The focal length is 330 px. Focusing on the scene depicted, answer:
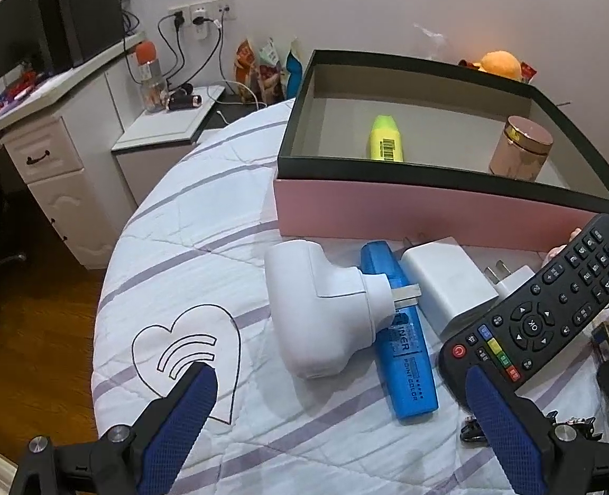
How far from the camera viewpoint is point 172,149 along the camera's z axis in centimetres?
90.2

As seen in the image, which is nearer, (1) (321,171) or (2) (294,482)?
(2) (294,482)

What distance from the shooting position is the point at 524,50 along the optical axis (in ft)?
2.781

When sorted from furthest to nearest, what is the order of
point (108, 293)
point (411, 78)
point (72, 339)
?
point (72, 339)
point (411, 78)
point (108, 293)

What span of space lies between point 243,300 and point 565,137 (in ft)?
1.151

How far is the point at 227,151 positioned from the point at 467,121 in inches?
10.49

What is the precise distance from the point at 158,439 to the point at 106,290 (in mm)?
161

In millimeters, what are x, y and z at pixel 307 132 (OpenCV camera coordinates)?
(1, -109, 295)

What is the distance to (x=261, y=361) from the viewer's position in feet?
0.516

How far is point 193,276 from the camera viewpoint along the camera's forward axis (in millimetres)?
193

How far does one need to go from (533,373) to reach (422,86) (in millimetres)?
333

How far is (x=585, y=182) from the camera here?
0.223 meters

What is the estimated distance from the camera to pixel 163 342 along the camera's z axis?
0.538 ft

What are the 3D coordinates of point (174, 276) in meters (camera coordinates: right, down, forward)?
(-0.082, 0.017, 0.194)

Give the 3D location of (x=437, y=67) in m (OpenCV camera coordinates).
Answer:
(0.148, -0.215, 0.317)

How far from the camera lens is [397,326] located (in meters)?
0.156

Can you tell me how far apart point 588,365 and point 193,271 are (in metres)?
0.261

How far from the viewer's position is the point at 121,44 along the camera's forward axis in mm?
818

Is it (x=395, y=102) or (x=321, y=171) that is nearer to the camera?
(x=321, y=171)

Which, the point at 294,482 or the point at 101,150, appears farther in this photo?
the point at 101,150

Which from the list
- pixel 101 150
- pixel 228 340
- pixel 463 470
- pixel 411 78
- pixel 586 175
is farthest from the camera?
pixel 101 150

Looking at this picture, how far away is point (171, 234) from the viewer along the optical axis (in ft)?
0.717

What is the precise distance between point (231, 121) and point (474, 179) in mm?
947
